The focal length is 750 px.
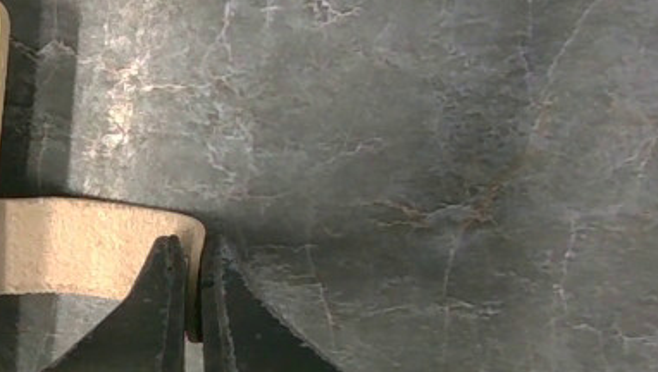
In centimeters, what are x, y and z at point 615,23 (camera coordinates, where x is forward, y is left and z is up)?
(13.5, -4.8, 2.8)

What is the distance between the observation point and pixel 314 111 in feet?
0.47

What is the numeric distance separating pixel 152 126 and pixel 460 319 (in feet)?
0.23

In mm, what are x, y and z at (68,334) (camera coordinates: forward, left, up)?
(159, 58, -33)

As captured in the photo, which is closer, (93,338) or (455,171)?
(93,338)

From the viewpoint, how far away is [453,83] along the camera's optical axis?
140 millimetres

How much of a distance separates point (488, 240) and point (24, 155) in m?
0.10

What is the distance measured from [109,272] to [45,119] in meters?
0.04

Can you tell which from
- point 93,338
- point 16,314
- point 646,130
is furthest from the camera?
point 16,314

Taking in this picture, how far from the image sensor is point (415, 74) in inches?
5.51

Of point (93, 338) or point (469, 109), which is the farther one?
point (469, 109)

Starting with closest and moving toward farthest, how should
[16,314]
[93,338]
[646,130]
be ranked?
[93,338], [646,130], [16,314]

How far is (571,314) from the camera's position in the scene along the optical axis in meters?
0.15

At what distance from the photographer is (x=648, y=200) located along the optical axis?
0.14 meters

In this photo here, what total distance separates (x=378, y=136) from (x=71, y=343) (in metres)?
0.08

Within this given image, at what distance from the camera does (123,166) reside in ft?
0.49

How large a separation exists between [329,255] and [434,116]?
3.4cm

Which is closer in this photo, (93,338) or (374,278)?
(93,338)

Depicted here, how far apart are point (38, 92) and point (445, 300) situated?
3.63 inches

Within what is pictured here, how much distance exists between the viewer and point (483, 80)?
0.14 meters

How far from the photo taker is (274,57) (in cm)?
14.2

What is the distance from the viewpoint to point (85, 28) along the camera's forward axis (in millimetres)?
145

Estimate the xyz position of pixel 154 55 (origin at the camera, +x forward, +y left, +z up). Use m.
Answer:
(0.144, 0.035, 0.026)
